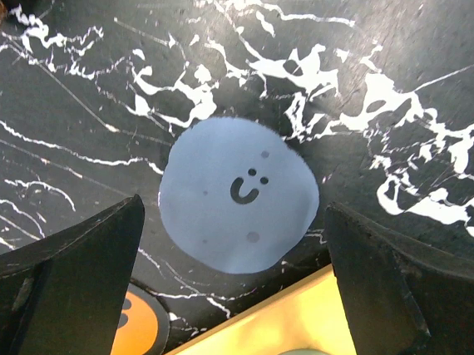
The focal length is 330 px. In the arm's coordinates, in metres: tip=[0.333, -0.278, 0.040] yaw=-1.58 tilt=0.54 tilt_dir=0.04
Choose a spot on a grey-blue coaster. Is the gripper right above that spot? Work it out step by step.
Grey-blue coaster: at (238, 204)
Going straight down, the gripper lands at: (234, 187)
Gap right in the image ≈ 0.002 m
Gap up in the image ≈ -0.009 m
Image right, in the arm's axes = (cos(yaw), sin(yaw)) = (cos(-1.58), sin(-1.58)) = (-0.009, -1.000)
Image up, in the arm's axes = (-sin(yaw), cos(yaw)) = (1.000, -0.009)
Move = gap right × image right + gap up × image up = 0.002 × (-0.009, -1.000) + (-0.009) × (1.000, -0.009) = (-0.009, -0.002) m
New position = tip + move = (0.333, -0.278) + (-0.009, -0.002) = (0.324, -0.280) m
Distance to move = √((-0.009)² + (-0.002)²) = 0.009 m
Lined up (within 0.02 m)? 0.009 < 0.02, so yes
